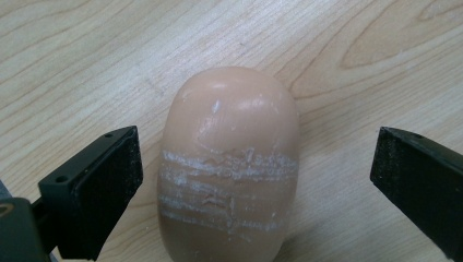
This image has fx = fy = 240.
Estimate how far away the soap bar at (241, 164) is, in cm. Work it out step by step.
Real size ~ 4.7 cm
Edge pixels: (159, 164), (298, 164)
Size in pixels = 298 - 159 = 139 px
Distance from the camera = focal length * real size / size in pixels = 240 * 4.7 / 139 = 8.1 cm
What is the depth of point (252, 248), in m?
0.084
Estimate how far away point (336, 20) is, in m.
0.107
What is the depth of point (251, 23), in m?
0.108
